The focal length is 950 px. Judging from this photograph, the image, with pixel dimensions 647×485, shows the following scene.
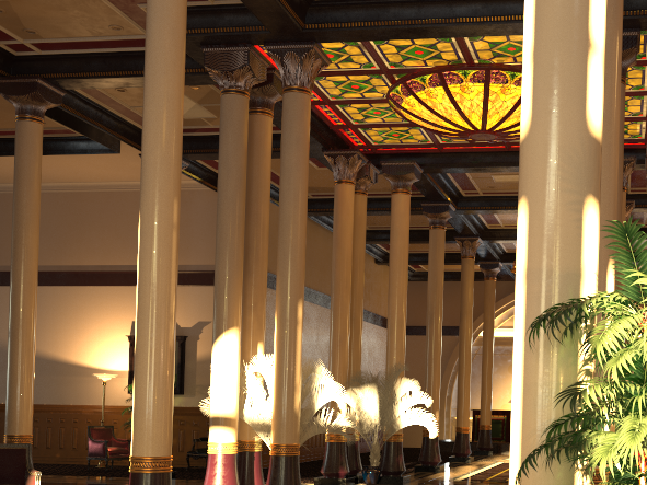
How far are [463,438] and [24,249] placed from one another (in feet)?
43.6

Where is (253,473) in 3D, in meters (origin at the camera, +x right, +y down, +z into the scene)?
(-0.92, 3.09, 12.84)

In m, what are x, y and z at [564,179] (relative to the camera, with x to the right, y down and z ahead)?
(0.97, -0.27, 3.88)

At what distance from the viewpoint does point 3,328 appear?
23.2 meters

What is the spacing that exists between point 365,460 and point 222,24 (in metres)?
14.9

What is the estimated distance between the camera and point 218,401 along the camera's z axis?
12246 millimetres

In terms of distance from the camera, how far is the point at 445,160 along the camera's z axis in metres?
18.1

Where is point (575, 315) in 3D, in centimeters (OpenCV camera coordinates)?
(102, 29, 379)

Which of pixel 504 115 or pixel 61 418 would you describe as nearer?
pixel 504 115

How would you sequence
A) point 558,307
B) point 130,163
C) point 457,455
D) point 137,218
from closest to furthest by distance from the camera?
point 558,307 → point 130,163 → point 137,218 → point 457,455

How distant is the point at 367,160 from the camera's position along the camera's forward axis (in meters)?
17.8

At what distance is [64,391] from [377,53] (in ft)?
41.0

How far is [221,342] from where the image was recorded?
1236cm

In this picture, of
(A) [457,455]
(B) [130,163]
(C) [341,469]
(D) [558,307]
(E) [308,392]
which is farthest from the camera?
(A) [457,455]

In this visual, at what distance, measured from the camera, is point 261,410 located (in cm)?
1278

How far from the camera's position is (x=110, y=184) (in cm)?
2290

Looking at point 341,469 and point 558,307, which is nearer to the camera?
point 558,307

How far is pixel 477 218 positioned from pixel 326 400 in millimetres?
12316

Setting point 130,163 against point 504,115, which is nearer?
point 504,115

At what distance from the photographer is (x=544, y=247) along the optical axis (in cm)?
386

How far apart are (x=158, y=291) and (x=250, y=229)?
14.9 ft

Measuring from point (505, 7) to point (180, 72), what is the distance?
414cm

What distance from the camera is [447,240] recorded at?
25.7 metres
